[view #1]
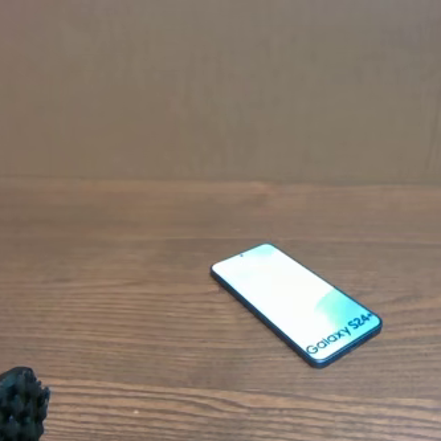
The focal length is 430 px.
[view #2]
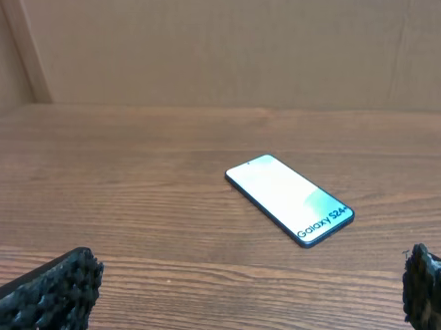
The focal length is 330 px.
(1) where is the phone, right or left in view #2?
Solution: right
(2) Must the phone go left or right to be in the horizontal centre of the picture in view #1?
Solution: left
